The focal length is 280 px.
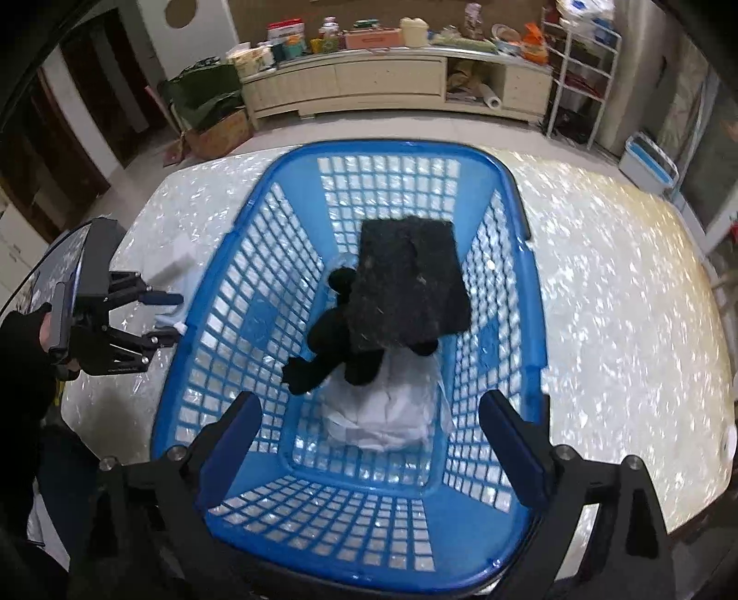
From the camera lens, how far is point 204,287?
0.476 feet

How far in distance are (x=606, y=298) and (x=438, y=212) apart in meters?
0.237

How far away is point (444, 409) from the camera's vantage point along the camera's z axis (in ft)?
0.713

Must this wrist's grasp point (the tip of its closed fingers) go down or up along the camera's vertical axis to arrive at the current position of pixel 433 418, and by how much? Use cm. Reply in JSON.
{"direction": "down", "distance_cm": 4.7}

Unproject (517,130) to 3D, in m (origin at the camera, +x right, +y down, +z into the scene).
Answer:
(0.799, -1.001, 1.150)

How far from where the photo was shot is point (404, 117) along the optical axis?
1.249 meters

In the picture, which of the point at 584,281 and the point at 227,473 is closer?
the point at 227,473

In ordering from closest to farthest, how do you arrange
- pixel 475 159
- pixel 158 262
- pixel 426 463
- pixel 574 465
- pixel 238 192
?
1. pixel 574 465
2. pixel 475 159
3. pixel 426 463
4. pixel 158 262
5. pixel 238 192

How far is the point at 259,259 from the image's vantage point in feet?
0.614

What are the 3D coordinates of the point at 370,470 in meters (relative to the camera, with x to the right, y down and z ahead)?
(-0.001, 0.129, 0.210)

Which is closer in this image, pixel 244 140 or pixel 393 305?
pixel 393 305

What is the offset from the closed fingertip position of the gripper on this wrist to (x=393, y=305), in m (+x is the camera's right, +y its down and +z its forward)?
(0.014, -0.042, 0.062)

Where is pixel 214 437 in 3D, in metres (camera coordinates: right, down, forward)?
(-0.049, 0.038, 0.073)

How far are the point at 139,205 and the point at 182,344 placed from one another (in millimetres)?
2001

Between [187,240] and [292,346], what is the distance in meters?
0.259

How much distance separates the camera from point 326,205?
239mm

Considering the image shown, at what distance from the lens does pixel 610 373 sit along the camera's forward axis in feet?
0.713

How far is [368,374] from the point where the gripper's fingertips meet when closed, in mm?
75

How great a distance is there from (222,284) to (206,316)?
0.023 metres

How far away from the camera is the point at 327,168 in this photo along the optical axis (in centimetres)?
20.8

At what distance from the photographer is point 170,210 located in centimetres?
42.1

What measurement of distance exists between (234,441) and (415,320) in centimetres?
14.0

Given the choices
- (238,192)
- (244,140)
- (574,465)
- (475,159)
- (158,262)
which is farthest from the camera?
(244,140)

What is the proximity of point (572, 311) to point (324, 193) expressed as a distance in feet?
0.922

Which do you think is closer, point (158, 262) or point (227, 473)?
point (227, 473)

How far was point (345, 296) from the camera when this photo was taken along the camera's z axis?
213 millimetres

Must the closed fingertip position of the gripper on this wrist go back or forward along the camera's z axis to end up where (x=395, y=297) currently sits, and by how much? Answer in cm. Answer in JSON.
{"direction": "forward", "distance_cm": 6.2}
